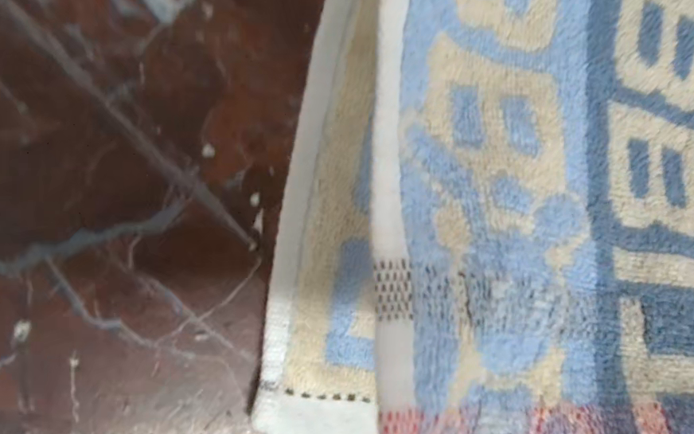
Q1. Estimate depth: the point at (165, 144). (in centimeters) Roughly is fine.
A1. Roughly 13 cm

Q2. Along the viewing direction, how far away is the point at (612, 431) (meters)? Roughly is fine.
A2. Roughly 0.11 m

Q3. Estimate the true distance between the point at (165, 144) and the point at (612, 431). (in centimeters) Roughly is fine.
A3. Roughly 12 cm

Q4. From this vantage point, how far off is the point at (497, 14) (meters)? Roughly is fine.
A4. Roughly 0.13 m

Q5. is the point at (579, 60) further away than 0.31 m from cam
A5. No

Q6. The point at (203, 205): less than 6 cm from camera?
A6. No

